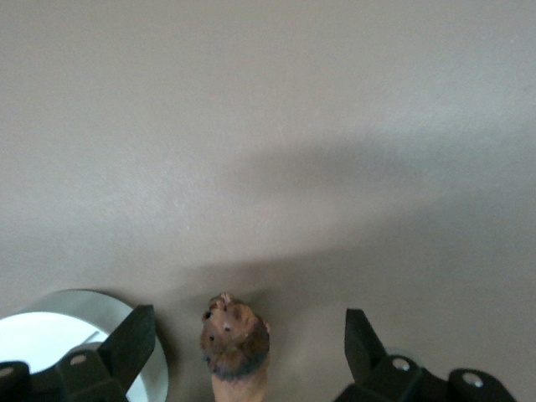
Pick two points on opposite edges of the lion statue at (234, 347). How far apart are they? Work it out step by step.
Physical size ~ 3.4 cm
Edge pixels: (200, 347), (270, 347)
Size in the image = 270 - 200 = 70 px
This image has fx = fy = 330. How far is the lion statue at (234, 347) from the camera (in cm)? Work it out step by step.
Depth = focal length * physical size / size in the image = 330 * 3.4 / 70 = 16.0 cm
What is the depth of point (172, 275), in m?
0.21
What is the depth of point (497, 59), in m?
0.21
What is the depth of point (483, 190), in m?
0.22
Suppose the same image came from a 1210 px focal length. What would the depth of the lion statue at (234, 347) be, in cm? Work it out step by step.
Depth = focal length * physical size / size in the image = 1210 * 3.4 / 70 = 58.8 cm
